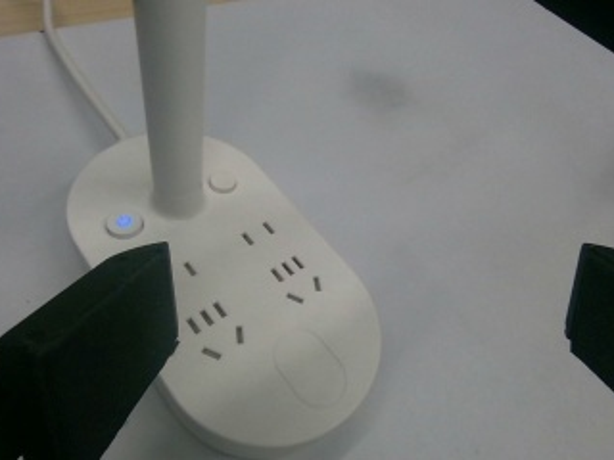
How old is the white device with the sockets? Can't tell from the photo
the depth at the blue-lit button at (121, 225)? 194 millimetres
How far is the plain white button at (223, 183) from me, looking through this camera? 220 millimetres
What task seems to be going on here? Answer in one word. Unclear
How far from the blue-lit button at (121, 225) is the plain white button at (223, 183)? 53 millimetres
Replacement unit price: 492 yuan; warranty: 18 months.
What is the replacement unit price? 492 yuan
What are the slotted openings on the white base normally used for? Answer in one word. Power
